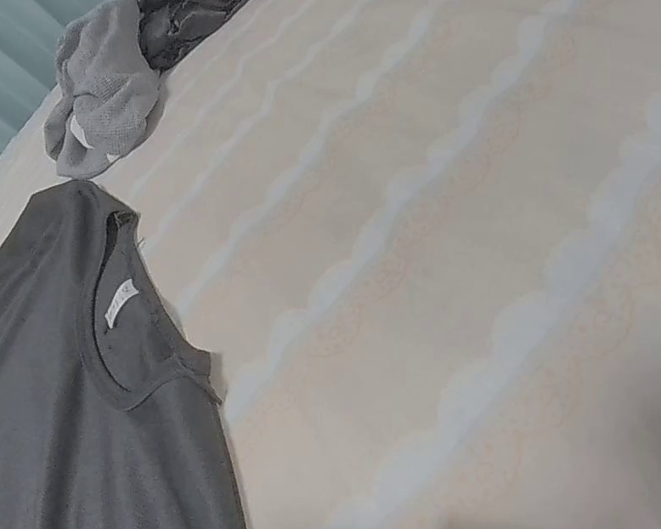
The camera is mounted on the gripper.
Point <471, 418> or point <180, 173>: which one is farther away from the camera? -> point <180, 173>
Say whether point <247, 4> is located less than 0.3 meters from the camera that shot this. (Y/N) -> N
please estimate depth for point <432, 526>
[meters] Just the number. -> 0.123
